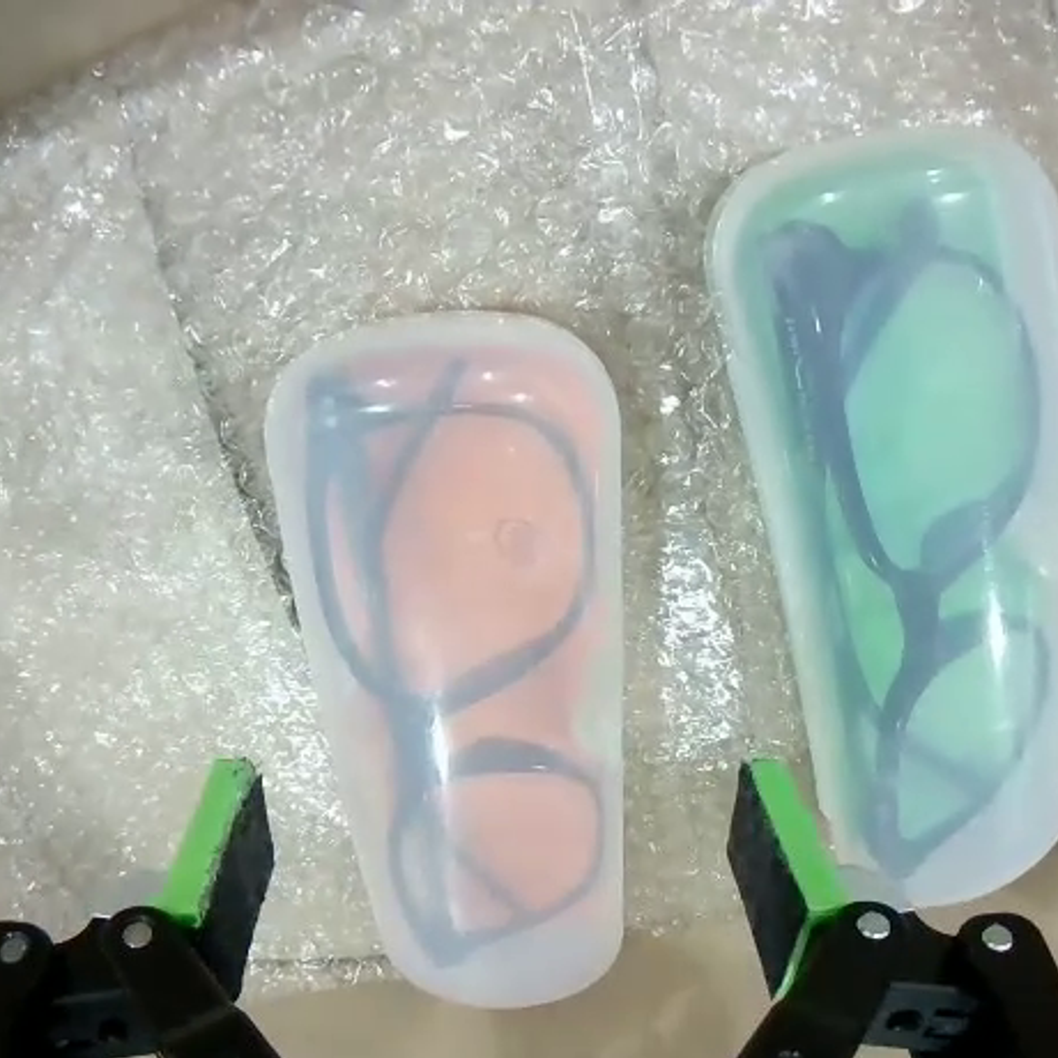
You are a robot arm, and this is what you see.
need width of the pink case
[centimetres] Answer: 6.6
